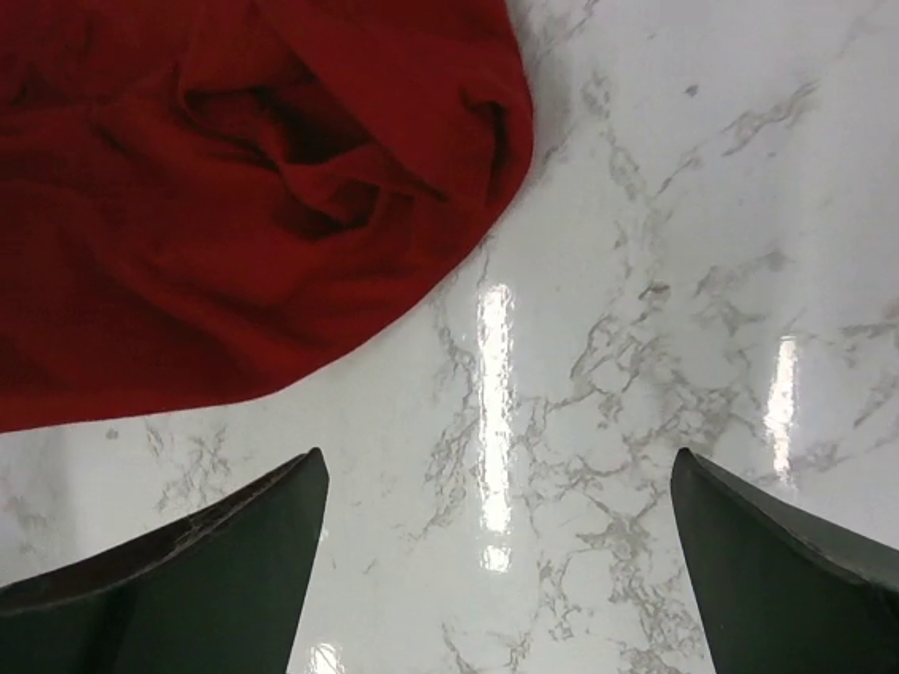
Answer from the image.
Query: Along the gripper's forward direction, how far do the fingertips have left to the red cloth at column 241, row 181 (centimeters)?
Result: Roughly 18.1 centimeters ahead of the tips.
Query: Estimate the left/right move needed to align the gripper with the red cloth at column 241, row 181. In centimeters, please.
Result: From here, 12.1 centimeters to the left.
